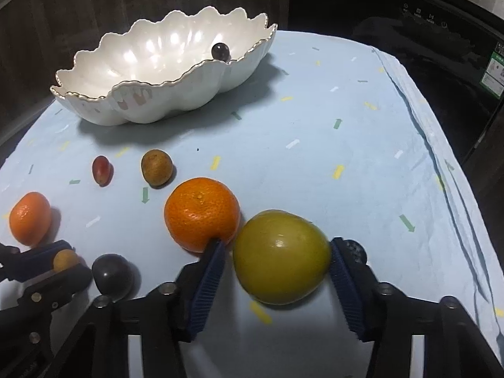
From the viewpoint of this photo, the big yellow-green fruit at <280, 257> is 10 cm away.
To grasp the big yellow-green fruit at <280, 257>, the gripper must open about 4 cm.
